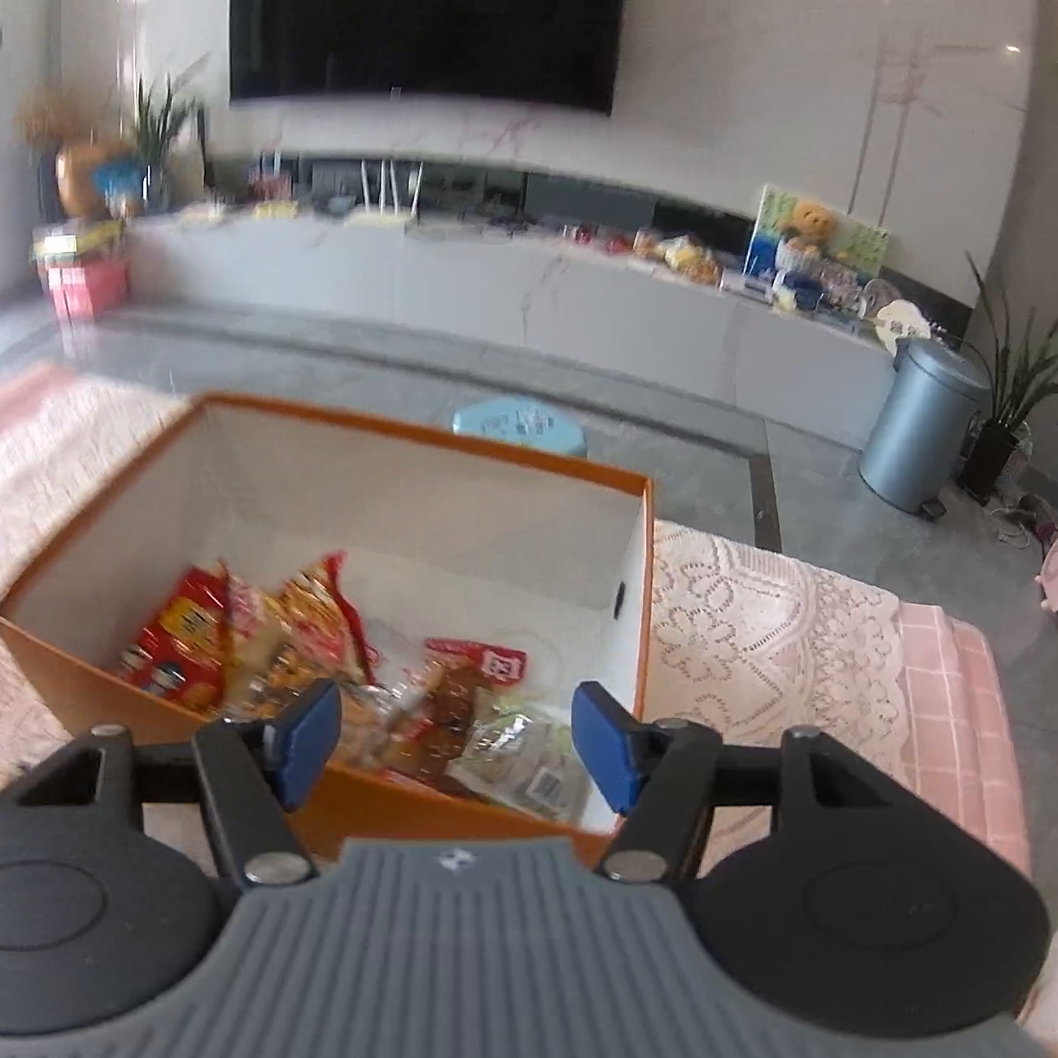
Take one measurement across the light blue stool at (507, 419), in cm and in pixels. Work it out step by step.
Real size ≈ 22.3 cm
Opposite edges: (459, 410), (583, 434)
Size in pixels = √((583 - 459)² + (434 - 410)²) = 126 px
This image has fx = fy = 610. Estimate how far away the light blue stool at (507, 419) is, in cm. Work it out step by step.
Distance from the camera = focal length · real size / size in pixels = 610 · 22.3 / 126 = 108.0 cm
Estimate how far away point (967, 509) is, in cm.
122.3
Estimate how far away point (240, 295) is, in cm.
172.4
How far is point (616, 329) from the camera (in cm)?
143.4
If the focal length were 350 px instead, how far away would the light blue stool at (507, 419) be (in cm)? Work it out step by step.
Distance from the camera = focal length · real size / size in pixels = 350 · 22.3 / 126 = 61.9 cm
